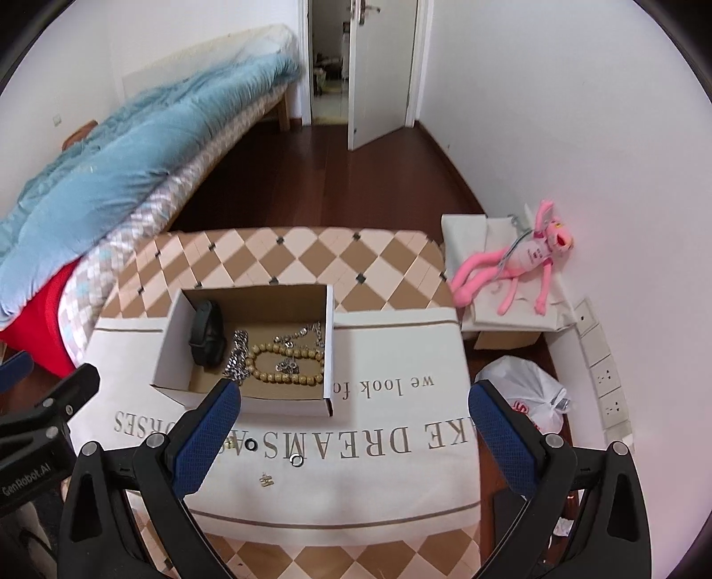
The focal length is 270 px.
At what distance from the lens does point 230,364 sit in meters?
0.29

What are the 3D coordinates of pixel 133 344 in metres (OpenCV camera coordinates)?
(-0.320, 0.059, 0.302)

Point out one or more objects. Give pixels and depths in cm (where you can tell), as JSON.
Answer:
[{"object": "pale silver ring", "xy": [296, 460]}, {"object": "white plastic bag", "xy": [530, 397], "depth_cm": 55.1}, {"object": "small black ring", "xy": [251, 445]}, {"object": "pink plush toy", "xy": [520, 263], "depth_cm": 68.5}]

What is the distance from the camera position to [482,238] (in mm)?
803

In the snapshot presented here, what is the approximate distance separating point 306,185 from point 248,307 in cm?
120.0

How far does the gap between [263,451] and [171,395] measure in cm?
11.0

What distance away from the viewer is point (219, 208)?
1.22m

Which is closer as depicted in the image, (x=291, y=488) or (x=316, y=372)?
(x=291, y=488)

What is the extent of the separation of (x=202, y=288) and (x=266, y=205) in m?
1.08

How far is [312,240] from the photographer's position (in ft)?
1.38

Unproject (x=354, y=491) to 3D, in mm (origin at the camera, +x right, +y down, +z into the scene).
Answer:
(1, 185, 224)

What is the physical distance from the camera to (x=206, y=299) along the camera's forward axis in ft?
0.94

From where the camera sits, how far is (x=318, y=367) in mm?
299

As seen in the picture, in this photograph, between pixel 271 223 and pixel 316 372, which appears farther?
pixel 271 223

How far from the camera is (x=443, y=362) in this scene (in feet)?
1.01

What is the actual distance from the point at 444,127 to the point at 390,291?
5.289ft

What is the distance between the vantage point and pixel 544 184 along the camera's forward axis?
66.3 cm

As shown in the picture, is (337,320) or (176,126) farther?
(176,126)
